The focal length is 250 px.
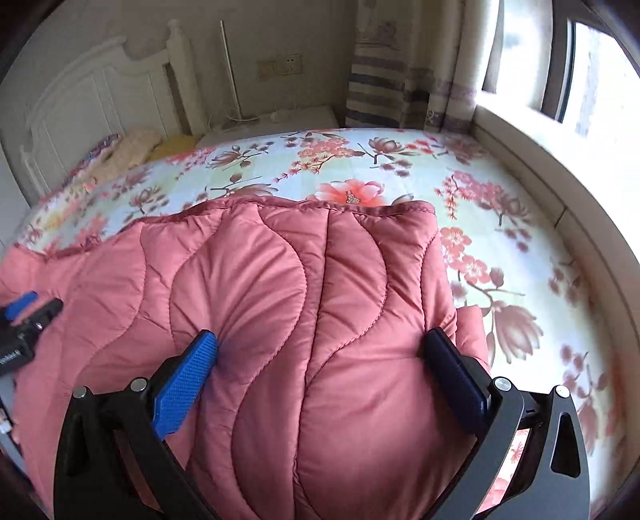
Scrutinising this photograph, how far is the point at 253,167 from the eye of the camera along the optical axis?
27.9cm

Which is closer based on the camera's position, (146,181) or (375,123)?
(146,181)

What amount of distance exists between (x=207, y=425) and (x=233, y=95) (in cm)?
107.2

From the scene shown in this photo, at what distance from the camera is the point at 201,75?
0.70m

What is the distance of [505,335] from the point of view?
130 millimetres

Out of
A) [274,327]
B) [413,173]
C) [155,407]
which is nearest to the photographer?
[155,407]

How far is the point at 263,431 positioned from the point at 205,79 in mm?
1138

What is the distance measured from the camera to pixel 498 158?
0.27m

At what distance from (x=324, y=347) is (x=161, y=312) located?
8.6cm

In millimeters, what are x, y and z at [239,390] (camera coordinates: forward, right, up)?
(85, -33, -50)

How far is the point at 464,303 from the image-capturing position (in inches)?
5.91

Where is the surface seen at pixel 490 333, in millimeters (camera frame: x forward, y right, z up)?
(133, 114, -47)

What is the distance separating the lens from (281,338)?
0.09 metres

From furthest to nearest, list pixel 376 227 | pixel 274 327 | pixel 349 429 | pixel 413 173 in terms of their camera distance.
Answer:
1. pixel 413 173
2. pixel 376 227
3. pixel 274 327
4. pixel 349 429

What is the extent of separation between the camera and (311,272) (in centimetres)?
11.4

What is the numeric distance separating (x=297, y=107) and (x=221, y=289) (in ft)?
3.32

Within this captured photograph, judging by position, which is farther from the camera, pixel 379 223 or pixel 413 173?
pixel 413 173

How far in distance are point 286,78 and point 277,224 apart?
3.187 ft

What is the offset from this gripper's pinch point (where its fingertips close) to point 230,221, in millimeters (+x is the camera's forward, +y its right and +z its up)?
(5, -54, 61)

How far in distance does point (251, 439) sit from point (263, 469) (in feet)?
0.04

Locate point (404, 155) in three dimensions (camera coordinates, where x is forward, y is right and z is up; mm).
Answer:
(278, 105, 137)

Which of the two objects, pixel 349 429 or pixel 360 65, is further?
pixel 360 65

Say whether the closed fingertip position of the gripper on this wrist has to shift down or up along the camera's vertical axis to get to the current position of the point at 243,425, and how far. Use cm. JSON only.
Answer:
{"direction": "down", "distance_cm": 2.5}

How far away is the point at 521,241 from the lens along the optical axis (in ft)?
0.59

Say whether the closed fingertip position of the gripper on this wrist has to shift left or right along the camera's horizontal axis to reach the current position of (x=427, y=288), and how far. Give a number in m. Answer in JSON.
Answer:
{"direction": "right", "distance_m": 0.049}

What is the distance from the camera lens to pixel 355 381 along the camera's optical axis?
0.09 metres

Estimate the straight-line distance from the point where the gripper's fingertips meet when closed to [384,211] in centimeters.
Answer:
7.5
